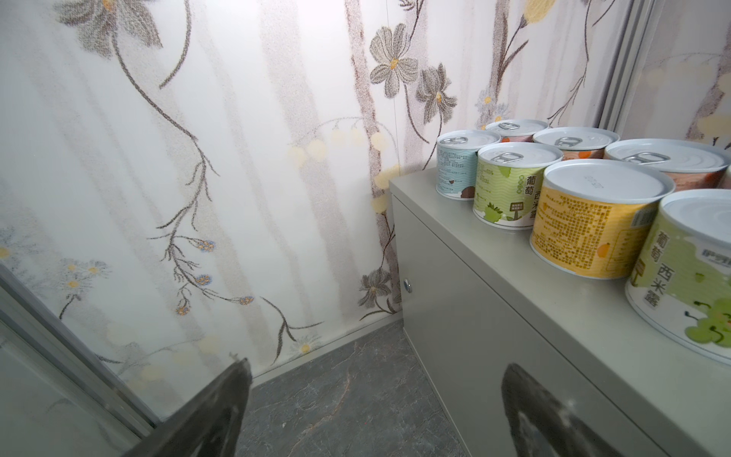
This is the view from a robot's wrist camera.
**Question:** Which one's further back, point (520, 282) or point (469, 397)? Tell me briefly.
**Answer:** Point (469, 397) lies farther out.

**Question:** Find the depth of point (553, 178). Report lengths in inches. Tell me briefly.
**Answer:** Looks like 7.9 inches.

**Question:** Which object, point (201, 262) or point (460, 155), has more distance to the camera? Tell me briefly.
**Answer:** Point (201, 262), I'd say.

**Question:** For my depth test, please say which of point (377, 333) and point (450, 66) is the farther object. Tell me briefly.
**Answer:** Point (377, 333) sits farther back.

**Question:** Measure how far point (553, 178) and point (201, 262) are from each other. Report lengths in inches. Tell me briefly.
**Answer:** The distance is about 19.8 inches.

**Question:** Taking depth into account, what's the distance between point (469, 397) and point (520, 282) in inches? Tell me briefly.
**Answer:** ~8.4 inches

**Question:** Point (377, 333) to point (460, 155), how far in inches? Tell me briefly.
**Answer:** Estimated: 17.4 inches.

